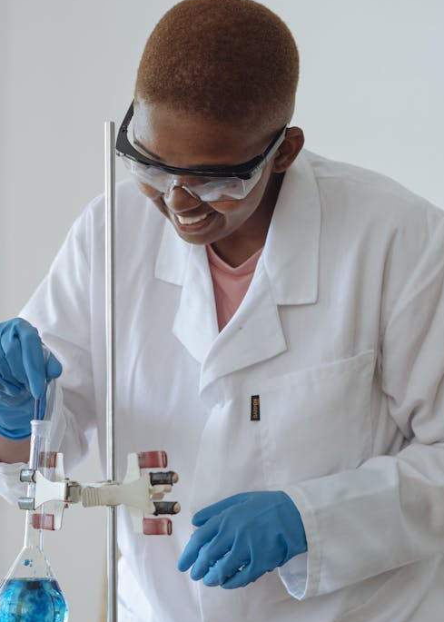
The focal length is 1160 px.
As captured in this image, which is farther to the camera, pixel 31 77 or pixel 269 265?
pixel 31 77

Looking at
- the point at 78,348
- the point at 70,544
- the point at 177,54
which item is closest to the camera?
the point at 177,54

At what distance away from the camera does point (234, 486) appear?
1.55m

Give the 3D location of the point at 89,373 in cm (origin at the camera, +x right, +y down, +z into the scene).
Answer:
(-20, 9, 173)

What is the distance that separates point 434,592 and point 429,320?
36 cm

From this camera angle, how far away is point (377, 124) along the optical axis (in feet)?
9.28

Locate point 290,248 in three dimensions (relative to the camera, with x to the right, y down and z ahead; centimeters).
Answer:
(10, -9, 164)

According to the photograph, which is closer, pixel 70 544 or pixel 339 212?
pixel 339 212

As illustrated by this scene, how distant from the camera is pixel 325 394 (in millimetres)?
1544

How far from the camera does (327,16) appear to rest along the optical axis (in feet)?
9.67

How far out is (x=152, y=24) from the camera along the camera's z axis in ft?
11.0

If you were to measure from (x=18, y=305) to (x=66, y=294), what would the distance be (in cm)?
178

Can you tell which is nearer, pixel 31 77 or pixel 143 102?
pixel 143 102

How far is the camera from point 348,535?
1.45 meters

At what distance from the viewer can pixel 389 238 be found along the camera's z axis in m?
1.59

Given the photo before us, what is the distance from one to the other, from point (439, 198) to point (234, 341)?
4.09ft

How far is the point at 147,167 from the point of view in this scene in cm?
144

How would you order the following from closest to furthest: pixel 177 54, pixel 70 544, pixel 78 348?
pixel 177 54 → pixel 78 348 → pixel 70 544

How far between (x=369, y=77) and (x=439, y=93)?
0.70ft

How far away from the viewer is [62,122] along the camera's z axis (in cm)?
352

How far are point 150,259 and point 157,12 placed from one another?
1809mm

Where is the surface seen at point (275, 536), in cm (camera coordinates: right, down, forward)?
(7, 27, 141)

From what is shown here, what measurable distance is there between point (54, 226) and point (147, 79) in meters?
2.08
